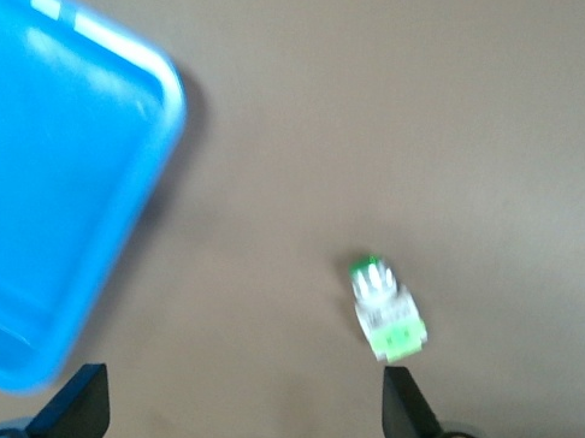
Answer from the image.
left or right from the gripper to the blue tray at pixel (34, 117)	left
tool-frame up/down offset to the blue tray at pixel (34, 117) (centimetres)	up 11.7
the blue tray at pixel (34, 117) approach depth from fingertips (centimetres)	17.8
